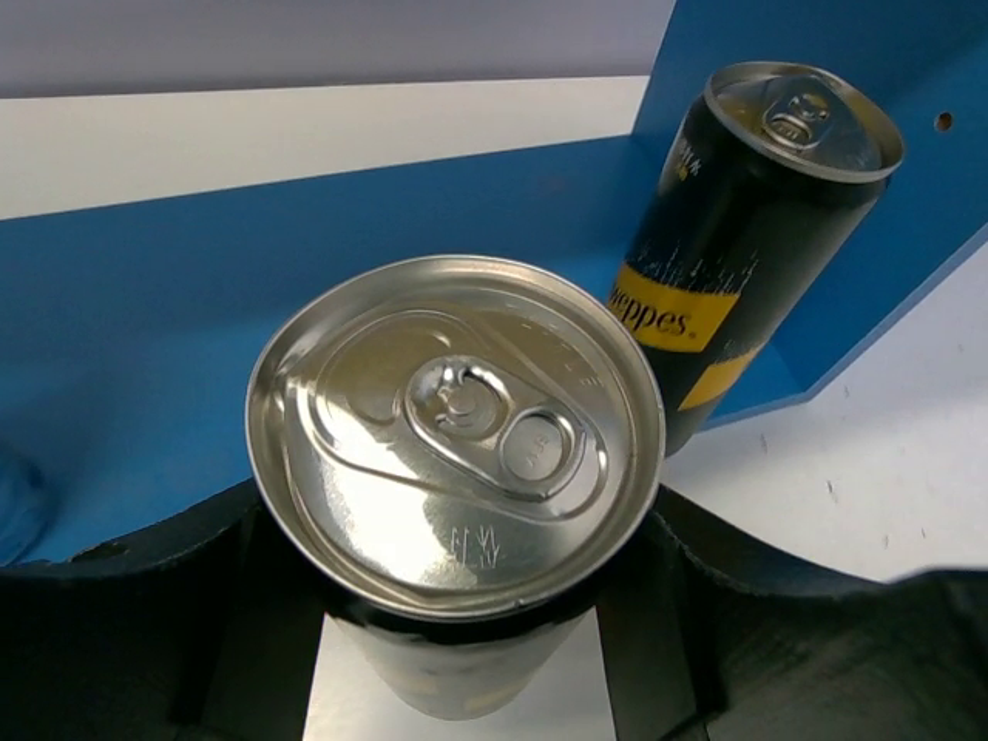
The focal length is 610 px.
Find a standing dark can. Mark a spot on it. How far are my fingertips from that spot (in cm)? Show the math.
Where the fingertips would meet: pixel (467, 446), depth ≈ 14.9 cm
Standing dark can: pixel (755, 216), depth ≈ 15.3 cm
Ahead = object depth − fingertip depth = 15.3 − 14.9 = 0.4 cm
Right of the fingertips ≈ 7.3 cm
Down from the fingertips ≈ -5.8 cm
Straight-line distance = √(ahead² + right² + down²) = √(0.4² + 7.3² + (-5.8)²) = 9.3 cm
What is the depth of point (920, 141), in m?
0.21
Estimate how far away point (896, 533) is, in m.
0.27
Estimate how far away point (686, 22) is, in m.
0.31
